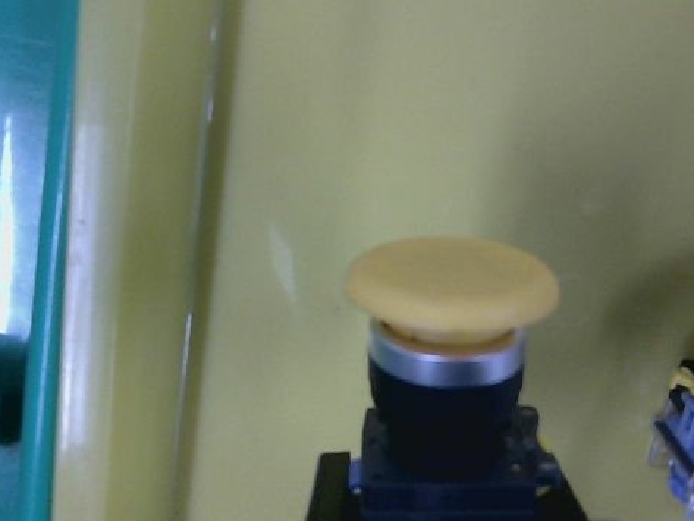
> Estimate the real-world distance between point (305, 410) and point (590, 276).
Around 3.6 in, point to point.
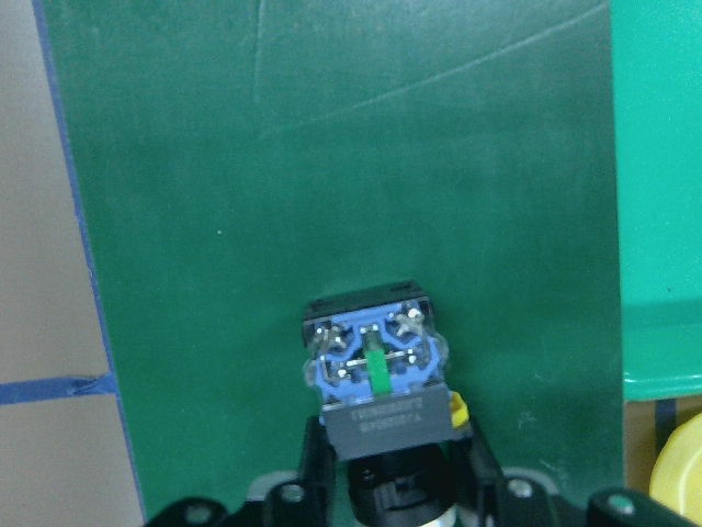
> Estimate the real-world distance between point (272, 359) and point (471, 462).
Around 2.5 in, point to point.
